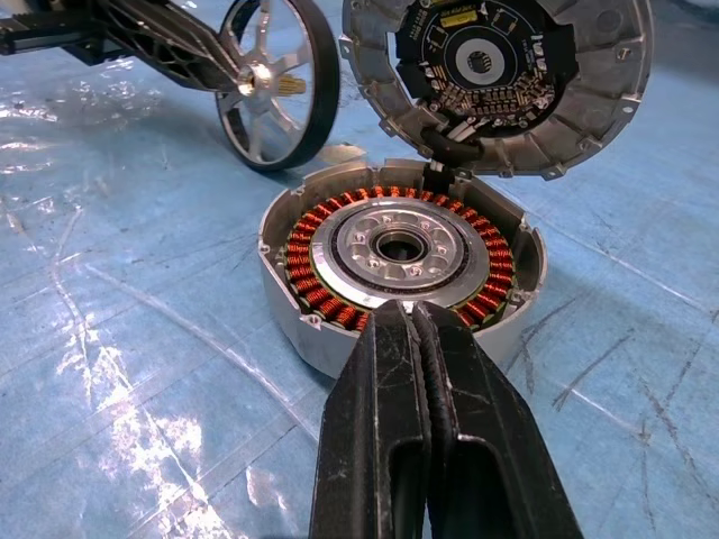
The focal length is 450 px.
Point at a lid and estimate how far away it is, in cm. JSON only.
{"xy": [506, 89], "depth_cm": 14.3}
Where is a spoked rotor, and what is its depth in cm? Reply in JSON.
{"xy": [278, 115], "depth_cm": 23.0}
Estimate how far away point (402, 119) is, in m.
0.170
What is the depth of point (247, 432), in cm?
13.6
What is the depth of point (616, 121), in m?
0.130
